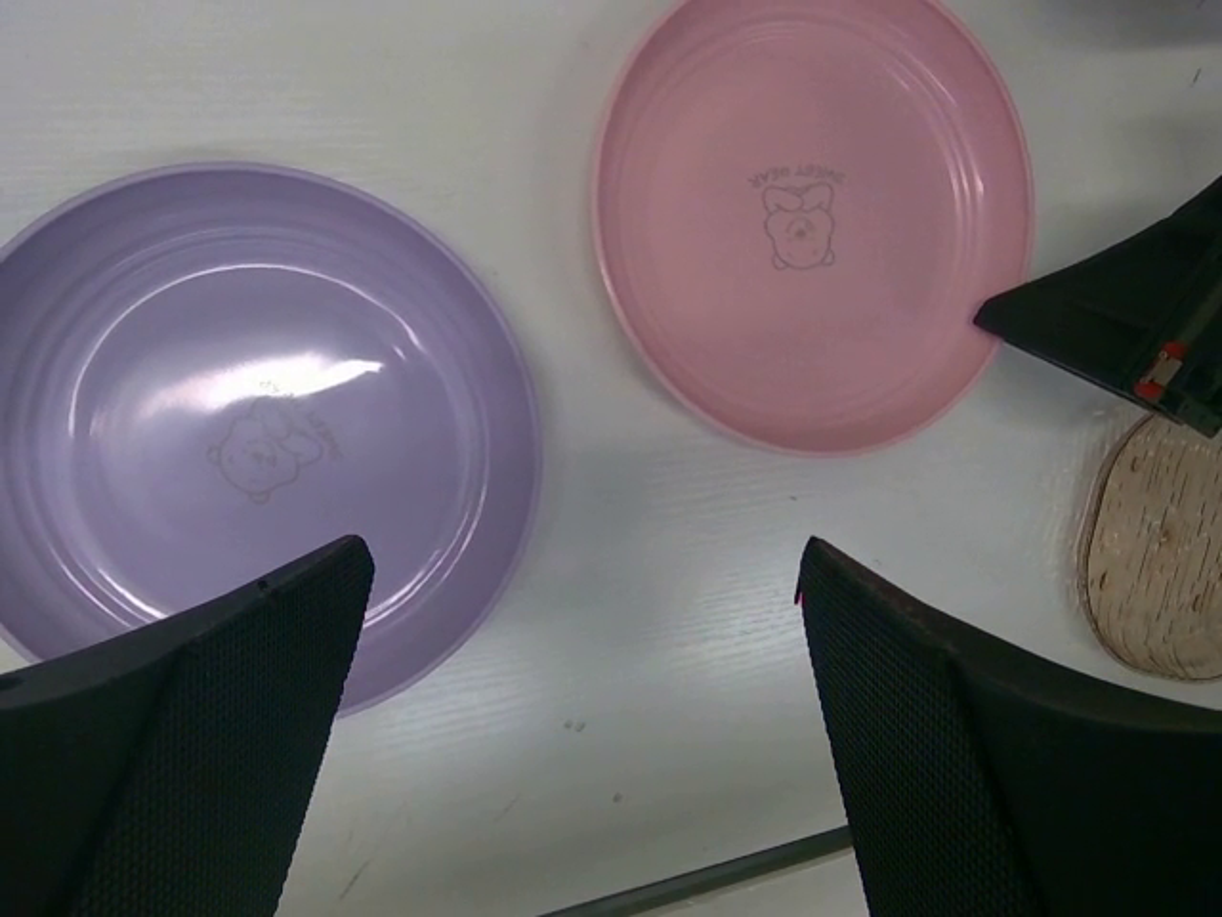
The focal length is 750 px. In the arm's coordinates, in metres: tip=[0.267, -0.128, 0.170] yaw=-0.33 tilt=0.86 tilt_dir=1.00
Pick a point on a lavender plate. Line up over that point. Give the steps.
Lavender plate: at (256, 371)
Where the gripper would land: (495, 484)
Gap right in the image ~ -0.089 m
Gap up in the image ~ 0.043 m
Image right, in the arm's axes = (cos(yaw), sin(yaw)) = (cos(-0.33), sin(-0.33)) = (0.946, -0.324)
Image up, in the arm's axes = (-sin(yaw), cos(yaw)) = (0.324, 0.946)
Move = gap right * image right + gap up * image up = -0.089 * (0.946, -0.324) + 0.043 * (0.324, 0.946) = (-0.070, 0.070) m
New position = tip + move = (0.267, -0.128) + (-0.070, 0.070) = (0.197, -0.058) m
Length of the move = sqrt((-0.070)**2 + 0.070**2) = 0.099 m
Lined up before moving (within 0.02 m)? 0.099 >= 0.02, so no
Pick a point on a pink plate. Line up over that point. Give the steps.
Pink plate: at (812, 180)
Where the gripper would land: (495, 484)
Gap right in the image ~ 0.137 m
Gap up in the image ~ 0.130 m
Image right, in the arm's axes = (cos(yaw), sin(yaw)) = (cos(-0.33), sin(-0.33)) = (0.946, -0.324)
Image up, in the arm's axes = (-sin(yaw), cos(yaw)) = (0.324, 0.946)
Move = gap right * image right + gap up * image up = 0.137 * (0.946, -0.324) + 0.130 * (0.324, 0.946) = (0.172, 0.079) m
New position = tip + move = (0.267, -0.128) + (0.172, 0.079) = (0.439, -0.049) m
Length of the move = sqrt(0.172**2 + 0.079**2) = 0.189 m
Lined up before moving (within 0.02 m)? 0.189 >= 0.02, so no
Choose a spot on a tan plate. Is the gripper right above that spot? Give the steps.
Tan plate: at (1152, 535)
Where the gripper would land: (495, 484)
Gap right in the image ~ 0.342 m
Gap up in the image ~ -0.034 m
Image right, in the arm's axes = (cos(yaw), sin(yaw)) = (cos(-0.33), sin(-0.33)) = (0.946, -0.324)
Image up, in the arm's axes = (-sin(yaw), cos(yaw)) = (0.324, 0.946)
Move = gap right * image right + gap up * image up = 0.342 * (0.946, -0.324) + (-0.034) * (0.324, 0.946) = (0.313, -0.143) m
New position = tip + move = (0.267, -0.128) + (0.313, -0.143) = (0.580, -0.271) m
Length of the move = sqrt(0.313**2 + (-0.143)**2) = 0.344 m
Lined up (within 0.02 m)? 0.344 >= 0.02, so no
